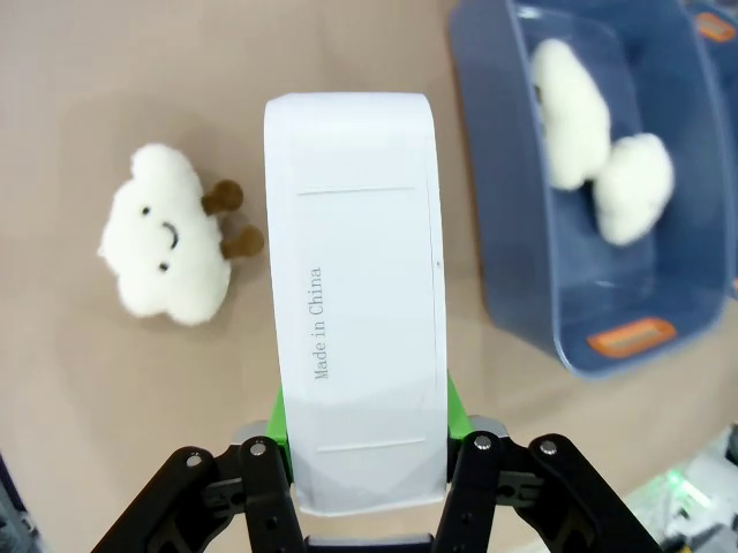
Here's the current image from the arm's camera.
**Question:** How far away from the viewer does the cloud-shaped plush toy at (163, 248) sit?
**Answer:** It's 8.1 in away.

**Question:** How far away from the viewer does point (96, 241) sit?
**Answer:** It's 9.3 in away.

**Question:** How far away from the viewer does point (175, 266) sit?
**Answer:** It's 8.3 in away.

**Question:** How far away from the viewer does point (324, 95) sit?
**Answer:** It's 4.4 in away.

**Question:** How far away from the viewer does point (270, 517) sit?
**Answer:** It's 3.2 in away.

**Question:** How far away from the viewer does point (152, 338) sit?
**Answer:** It's 9.9 in away.

